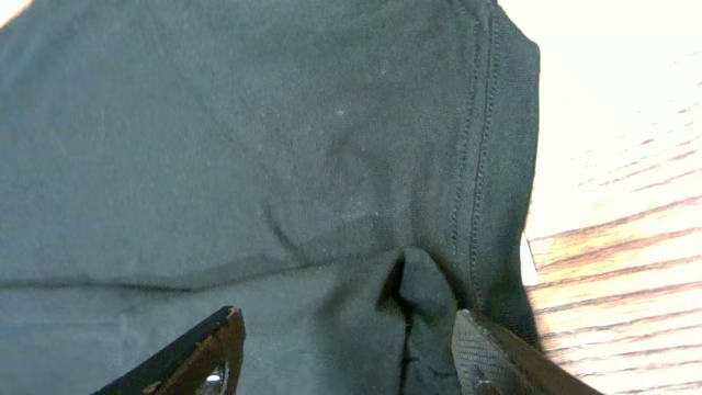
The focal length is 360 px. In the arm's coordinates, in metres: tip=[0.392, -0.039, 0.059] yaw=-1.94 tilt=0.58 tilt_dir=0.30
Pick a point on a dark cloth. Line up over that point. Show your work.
Dark cloth: pixel (269, 151)
Going straight down, the gripper lands at: (408, 275)
Gap right in the picture ~ -0.076 m
Gap up in the picture ~ 0.061 m
Picture right, in the arm's axes = (cos(yaw), sin(yaw)) = (cos(-1.94), sin(-1.94)) = (-0.361, -0.933)
Picture up, in the arm's axes = (-sin(yaw), cos(yaw)) = (0.933, -0.361)
Move = gap right * picture right + gap up * picture up = -0.076 * (-0.361, -0.933) + 0.061 * (0.933, -0.361) = (0.084, 0.049) m
Goal = tip + move = (0.392, -0.039) + (0.084, 0.049) = (0.476, 0.010) m
Distance to move = sqrt(0.084**2 + 0.049**2) = 0.097 m
Lined up before the move (within 0.02 m)? 0.097 >= 0.02, so no
